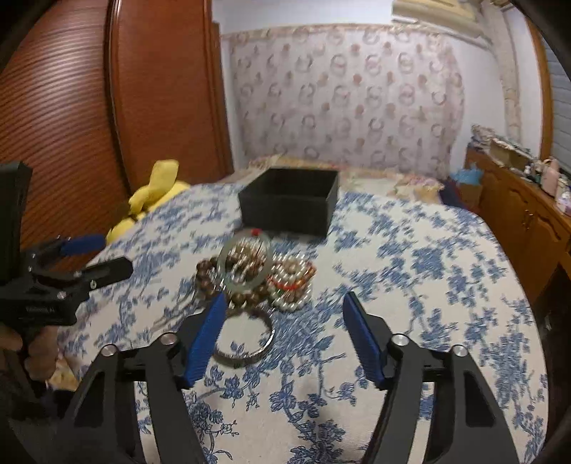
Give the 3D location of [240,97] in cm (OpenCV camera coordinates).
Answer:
(-46.6, -152.5, 196.0)

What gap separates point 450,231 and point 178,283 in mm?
406

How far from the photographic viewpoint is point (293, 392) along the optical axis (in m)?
0.14

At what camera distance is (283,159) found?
149.8cm

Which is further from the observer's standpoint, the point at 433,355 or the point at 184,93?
the point at 184,93

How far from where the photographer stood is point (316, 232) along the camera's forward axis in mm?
295

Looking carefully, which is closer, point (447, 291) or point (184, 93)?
point (447, 291)

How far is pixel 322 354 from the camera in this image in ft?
0.54

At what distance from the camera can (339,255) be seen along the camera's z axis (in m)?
0.26

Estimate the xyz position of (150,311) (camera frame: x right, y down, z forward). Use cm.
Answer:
(-15.1, 8.0, 20.7)

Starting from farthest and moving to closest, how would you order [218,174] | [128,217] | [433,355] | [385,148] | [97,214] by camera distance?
[385,148], [218,174], [97,214], [128,217], [433,355]

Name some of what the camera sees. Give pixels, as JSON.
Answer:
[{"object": "metal bangle", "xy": [244, 341]}]

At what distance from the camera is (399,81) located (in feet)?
4.54

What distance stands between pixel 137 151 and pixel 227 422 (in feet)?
3.40

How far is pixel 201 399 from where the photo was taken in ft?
0.43

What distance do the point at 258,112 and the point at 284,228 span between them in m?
2.17

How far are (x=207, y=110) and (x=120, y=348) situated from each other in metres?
1.38

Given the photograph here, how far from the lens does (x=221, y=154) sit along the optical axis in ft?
4.49
